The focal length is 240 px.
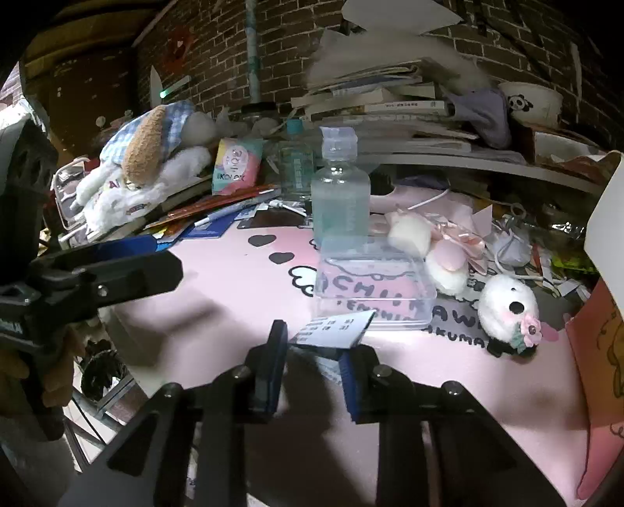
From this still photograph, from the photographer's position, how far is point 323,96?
0.33 meters

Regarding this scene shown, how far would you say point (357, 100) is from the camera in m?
0.30

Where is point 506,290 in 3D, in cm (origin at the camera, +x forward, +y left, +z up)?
(10.8, -11.7, -1.6)

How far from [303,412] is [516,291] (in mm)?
139

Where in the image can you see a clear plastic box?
(374, 288)

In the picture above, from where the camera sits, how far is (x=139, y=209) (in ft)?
0.81

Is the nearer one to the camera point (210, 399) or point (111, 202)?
point (210, 399)

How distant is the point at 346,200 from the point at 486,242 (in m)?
0.15

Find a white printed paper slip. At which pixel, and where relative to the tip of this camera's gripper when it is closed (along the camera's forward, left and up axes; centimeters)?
(332,331), offset (-1.6, -0.9, 0.4)

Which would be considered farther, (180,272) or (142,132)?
(142,132)

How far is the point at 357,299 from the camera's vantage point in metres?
0.16

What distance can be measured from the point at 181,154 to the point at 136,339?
263mm

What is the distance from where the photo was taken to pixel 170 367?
117mm

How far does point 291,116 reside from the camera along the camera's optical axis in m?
0.42

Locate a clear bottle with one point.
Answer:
(339, 195)

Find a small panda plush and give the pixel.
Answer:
[507, 308]

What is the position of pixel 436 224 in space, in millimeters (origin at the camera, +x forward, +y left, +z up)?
(186, -109, 35)

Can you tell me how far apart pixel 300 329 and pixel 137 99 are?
1.80 metres

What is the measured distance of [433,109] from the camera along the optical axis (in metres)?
0.23

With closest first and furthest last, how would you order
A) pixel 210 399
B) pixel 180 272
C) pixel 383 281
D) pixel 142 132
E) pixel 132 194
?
pixel 210 399 → pixel 180 272 → pixel 383 281 → pixel 142 132 → pixel 132 194

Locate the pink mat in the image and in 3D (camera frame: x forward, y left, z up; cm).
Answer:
(242, 296), at (16.9, 5.1, -2.4)

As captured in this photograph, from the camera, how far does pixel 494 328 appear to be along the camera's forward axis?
100mm
